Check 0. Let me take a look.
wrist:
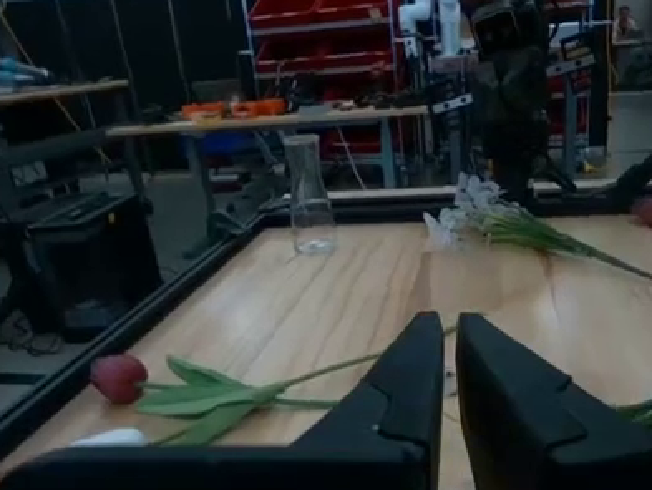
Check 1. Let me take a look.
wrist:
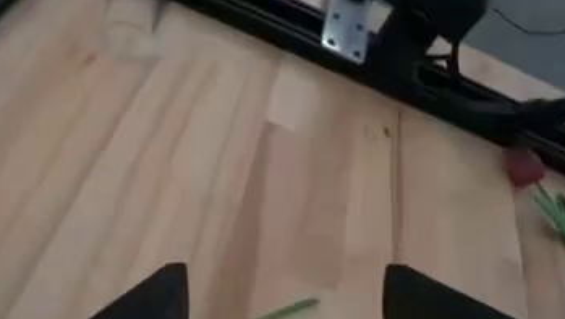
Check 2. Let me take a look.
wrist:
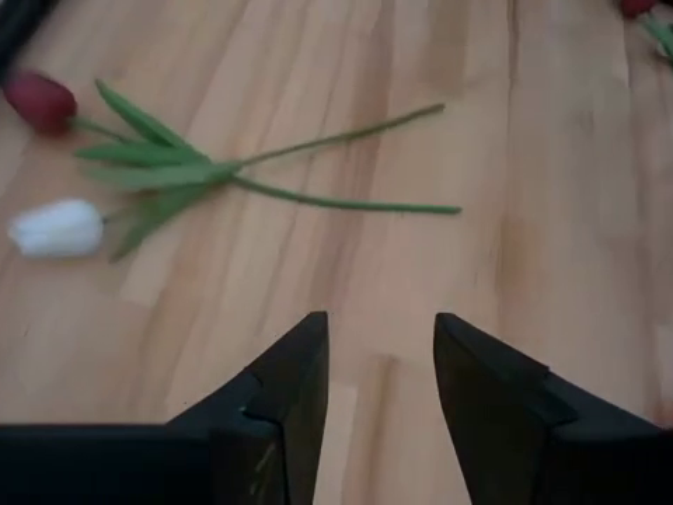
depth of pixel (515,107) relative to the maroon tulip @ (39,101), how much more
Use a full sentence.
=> The depth of pixel (515,107) minus the depth of the maroon tulip @ (39,101) comes out to 0.13 meters.
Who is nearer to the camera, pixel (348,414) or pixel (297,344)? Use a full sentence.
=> Between pixel (297,344) and pixel (348,414), the nearer to the camera turns out to be pixel (297,344).
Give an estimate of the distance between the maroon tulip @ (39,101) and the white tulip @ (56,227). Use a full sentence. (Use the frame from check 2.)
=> The maroon tulip @ (39,101) and the white tulip @ (56,227) are 0.10 meters apart.
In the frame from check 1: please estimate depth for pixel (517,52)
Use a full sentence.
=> The camera's distance to pixel (517,52) comes out to 2.76 meters.
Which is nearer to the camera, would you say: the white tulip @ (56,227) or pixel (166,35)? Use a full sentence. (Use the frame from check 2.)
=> Of the white tulip @ (56,227) and pixel (166,35), the camera is closer to the white tulip @ (56,227).
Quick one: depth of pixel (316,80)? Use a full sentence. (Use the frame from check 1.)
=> The depth of pixel (316,80) is 0.57 meters.
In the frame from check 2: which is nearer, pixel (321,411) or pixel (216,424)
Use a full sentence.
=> Between pixel (321,411) and pixel (216,424), the one that comes first in depth is pixel (216,424).
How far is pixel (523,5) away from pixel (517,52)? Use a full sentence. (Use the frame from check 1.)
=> The Euclidean distance from pixel (523,5) to pixel (517,52) measures 0.57 meters.
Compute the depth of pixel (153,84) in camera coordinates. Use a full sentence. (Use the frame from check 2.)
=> Pixel (153,84) is at a depth of 0.35 meters.
